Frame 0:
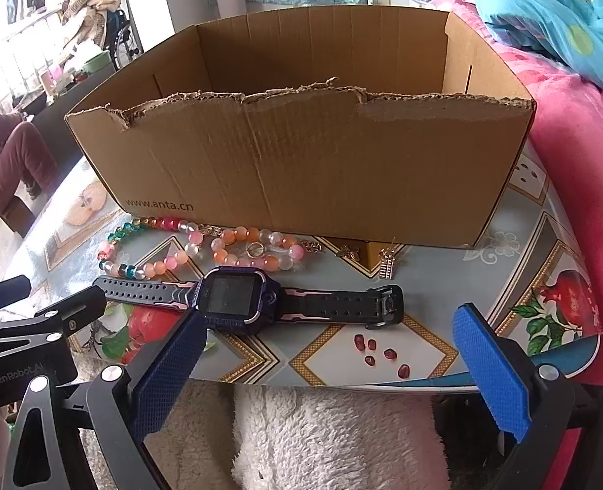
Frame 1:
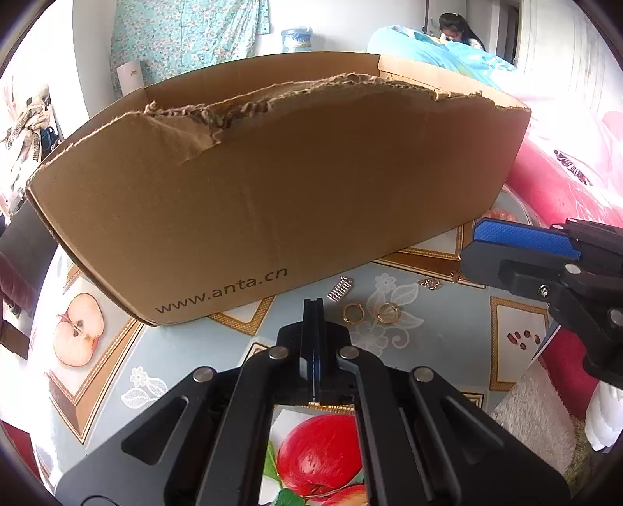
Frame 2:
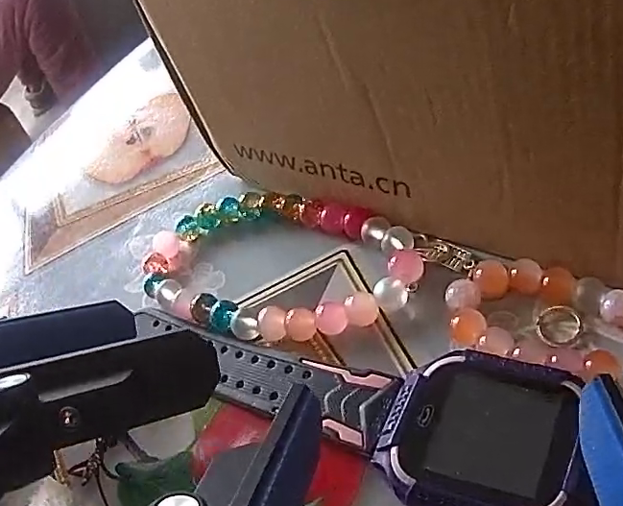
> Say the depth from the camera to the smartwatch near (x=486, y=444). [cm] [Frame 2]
Looks like 12 centimeters.
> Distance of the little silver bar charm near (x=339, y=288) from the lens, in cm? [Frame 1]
Around 14 centimeters.
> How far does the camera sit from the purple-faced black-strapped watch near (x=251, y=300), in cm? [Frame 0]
About 17 centimeters from the camera.
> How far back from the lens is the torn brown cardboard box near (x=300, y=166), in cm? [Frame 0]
Somewhere near 16 centimeters.
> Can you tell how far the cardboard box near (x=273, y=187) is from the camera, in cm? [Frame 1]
That's 8 centimeters.
